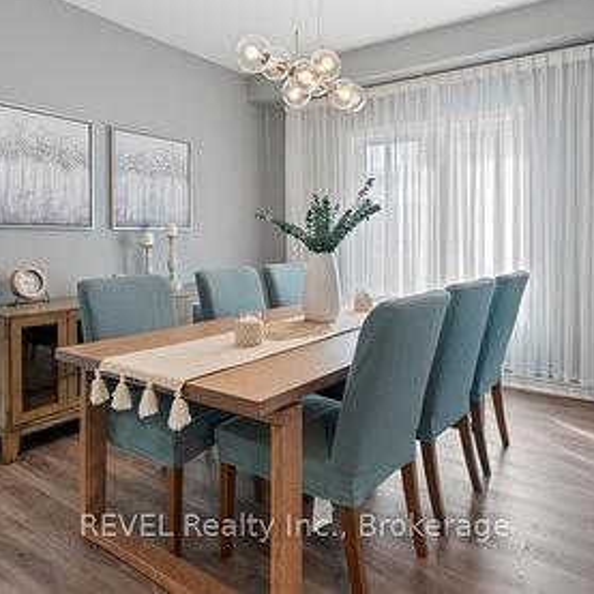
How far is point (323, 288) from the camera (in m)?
2.275
